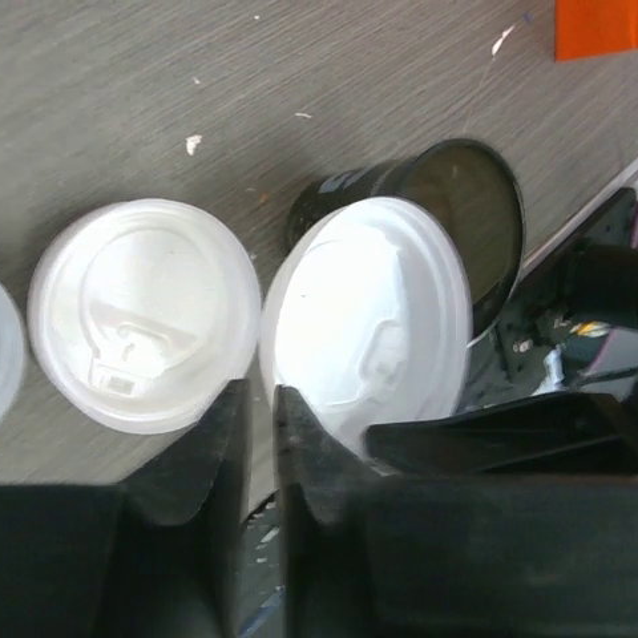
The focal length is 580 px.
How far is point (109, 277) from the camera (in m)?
0.217
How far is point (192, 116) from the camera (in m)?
0.260
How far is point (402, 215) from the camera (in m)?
0.184
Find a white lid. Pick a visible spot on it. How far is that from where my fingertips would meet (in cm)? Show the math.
Where the fingertips would meet: at (258, 391), depth ≈ 14.9 cm
White lid: at (145, 291), depth ≈ 22.7 cm
Forward = object depth - fingertip depth = 22.7 - 14.9 = 7.8 cm
Right of the fingertips ≈ -4.6 cm
Down from the fingertips ≈ -3.0 cm
Total distance = √(forward² + right² + down²) = √(7.8² + (-4.6)² + (-3.0)²) = 9.5 cm
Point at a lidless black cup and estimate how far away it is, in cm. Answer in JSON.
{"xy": [453, 180], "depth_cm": 24.8}
